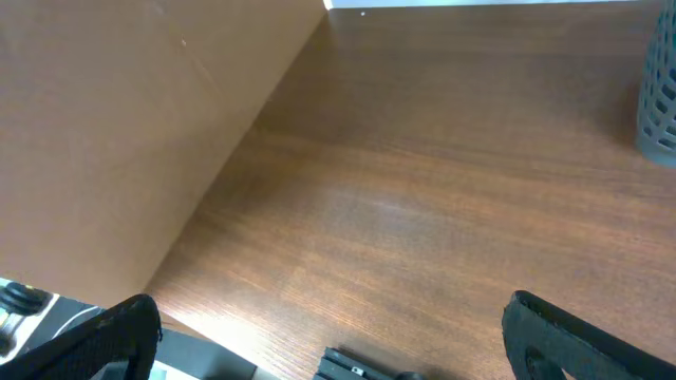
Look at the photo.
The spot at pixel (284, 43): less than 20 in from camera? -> No.
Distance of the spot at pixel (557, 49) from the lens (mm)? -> Roughly 608 mm.
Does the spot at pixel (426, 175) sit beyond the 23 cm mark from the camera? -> Yes.
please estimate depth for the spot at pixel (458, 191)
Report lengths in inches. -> It's 20.4 in away.
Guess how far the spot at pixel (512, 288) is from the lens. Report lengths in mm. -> I'd say 428 mm.
